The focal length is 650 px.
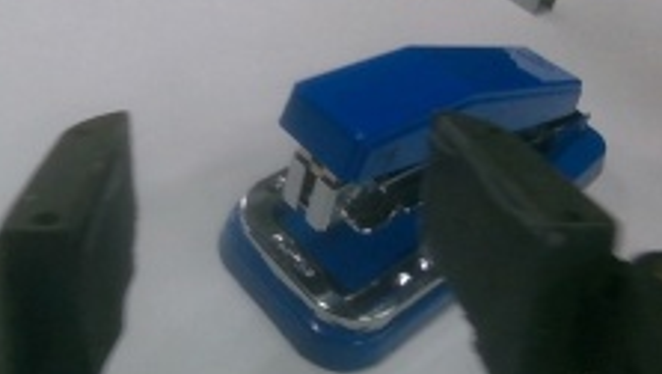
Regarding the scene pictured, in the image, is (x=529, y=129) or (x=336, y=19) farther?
(x=336, y=19)

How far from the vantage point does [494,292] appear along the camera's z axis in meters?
0.087

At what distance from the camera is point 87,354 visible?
0.240 feet

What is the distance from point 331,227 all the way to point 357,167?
38mm

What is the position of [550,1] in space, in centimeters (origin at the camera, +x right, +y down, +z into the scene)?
(10.0, -8.7, 31.3)

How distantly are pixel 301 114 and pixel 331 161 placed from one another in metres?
0.012

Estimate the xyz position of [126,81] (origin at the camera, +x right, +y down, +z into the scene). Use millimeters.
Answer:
(-78, -40, 234)

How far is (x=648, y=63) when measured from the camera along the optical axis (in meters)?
0.298

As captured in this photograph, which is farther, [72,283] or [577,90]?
[577,90]

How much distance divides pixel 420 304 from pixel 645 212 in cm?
9.8

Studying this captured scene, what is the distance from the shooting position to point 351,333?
16.8 cm

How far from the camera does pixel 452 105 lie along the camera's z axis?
6.23 inches

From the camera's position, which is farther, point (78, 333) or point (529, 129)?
point (529, 129)

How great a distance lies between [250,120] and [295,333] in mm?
88

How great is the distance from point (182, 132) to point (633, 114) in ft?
0.571

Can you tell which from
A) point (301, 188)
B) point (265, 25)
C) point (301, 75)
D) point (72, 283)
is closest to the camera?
point (72, 283)

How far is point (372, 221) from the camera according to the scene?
16.8cm

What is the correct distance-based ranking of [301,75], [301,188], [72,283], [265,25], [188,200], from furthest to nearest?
[265,25] > [301,75] > [188,200] > [301,188] > [72,283]

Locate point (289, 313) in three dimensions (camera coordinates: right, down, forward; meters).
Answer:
(-0.012, 0.032, 0.171)

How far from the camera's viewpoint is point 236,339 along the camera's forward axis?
0.172 m

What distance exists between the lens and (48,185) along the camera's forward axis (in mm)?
77

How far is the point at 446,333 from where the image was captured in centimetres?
18.5

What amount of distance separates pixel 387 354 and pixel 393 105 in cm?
6.7
